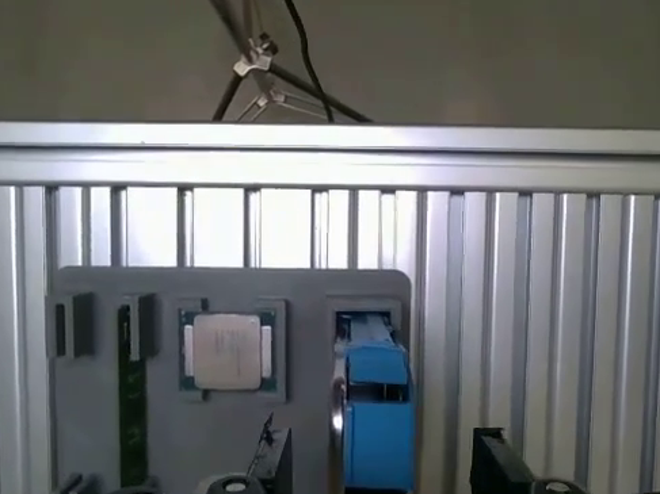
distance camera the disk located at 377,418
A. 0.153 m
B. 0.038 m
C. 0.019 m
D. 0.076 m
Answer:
A
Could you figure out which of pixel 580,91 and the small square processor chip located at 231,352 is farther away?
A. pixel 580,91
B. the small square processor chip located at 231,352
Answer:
A
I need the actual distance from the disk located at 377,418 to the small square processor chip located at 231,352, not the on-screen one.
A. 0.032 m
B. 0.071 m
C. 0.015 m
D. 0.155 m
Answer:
D
